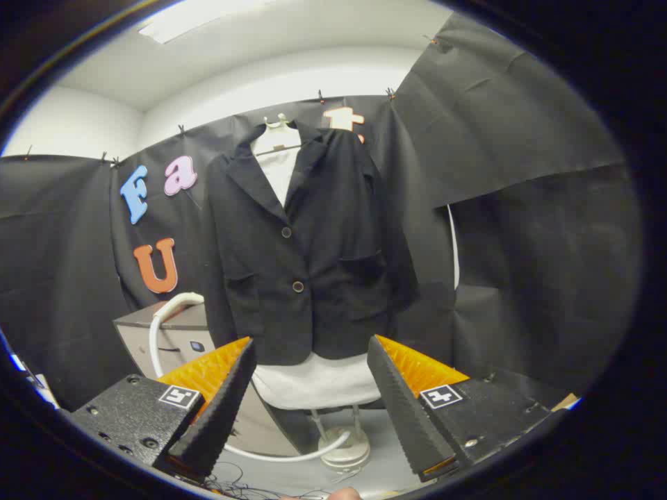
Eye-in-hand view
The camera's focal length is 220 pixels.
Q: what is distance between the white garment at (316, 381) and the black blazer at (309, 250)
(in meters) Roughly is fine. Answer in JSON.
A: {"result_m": 0.33}
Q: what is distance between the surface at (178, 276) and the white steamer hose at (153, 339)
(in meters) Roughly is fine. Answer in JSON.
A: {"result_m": 0.63}
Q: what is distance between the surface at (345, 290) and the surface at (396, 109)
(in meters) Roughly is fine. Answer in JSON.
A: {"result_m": 1.07}
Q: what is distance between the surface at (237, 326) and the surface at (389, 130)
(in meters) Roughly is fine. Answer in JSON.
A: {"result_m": 1.10}
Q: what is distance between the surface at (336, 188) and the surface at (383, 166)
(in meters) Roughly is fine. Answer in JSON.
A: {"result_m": 0.58}
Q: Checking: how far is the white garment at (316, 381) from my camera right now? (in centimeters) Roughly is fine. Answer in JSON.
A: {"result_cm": 41}
